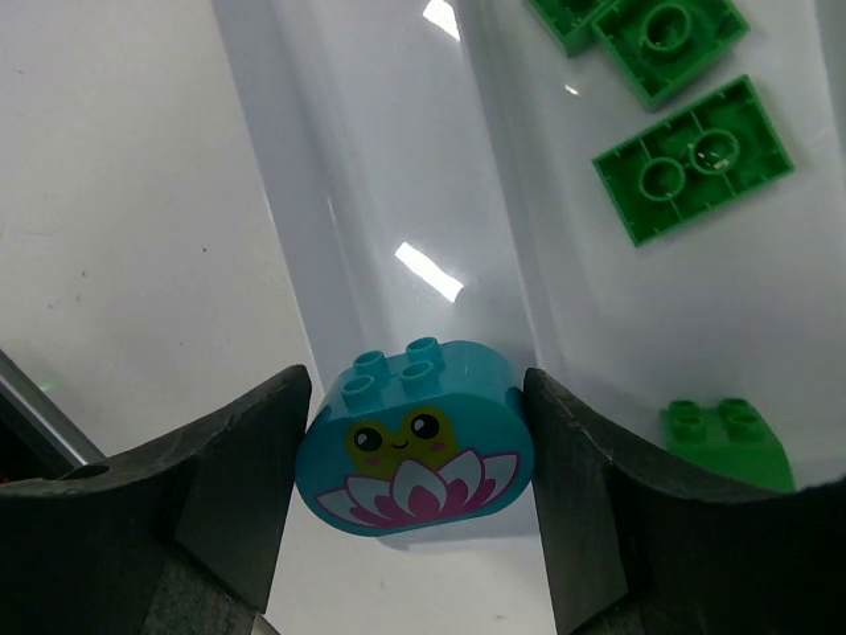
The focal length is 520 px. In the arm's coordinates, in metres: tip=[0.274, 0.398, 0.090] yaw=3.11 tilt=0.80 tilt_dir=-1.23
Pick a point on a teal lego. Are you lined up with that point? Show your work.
Teal lego: at (417, 437)
Spot straight below the gripper: (414, 379)
Offset right in the image ≈ 0.011 m
Offset up in the image ≈ -0.008 m
Image right, in the arm's axes = (cos(yaw), sin(yaw)) = (cos(3.11), sin(3.11)) = (-1.000, 0.032)
Image up, in the arm's axes = (-sin(yaw), cos(yaw)) = (-0.032, -1.000)
Move = offset right · image right + offset up · image up = 0.011 · (-1.000, 0.032) + (-0.008) · (-0.032, -1.000) = (-0.011, 0.008) m
Goal = tip + move = (0.274, 0.398) + (-0.011, 0.008) = (0.263, 0.406) m
Length of the move = √((-0.011)² + 0.008²) = 0.014 m
Lined up (within 0.02 m)? 0.014 < 0.02, so yes
